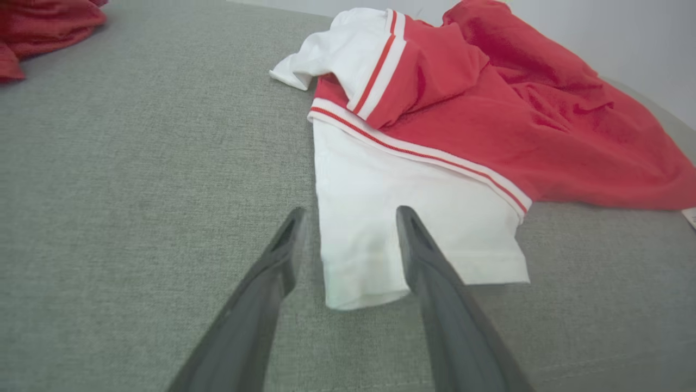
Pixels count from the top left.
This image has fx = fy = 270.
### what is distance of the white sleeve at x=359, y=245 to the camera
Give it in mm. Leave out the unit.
143

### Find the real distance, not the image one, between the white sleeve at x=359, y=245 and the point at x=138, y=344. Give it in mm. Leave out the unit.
110

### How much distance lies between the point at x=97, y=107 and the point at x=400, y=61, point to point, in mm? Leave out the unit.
211

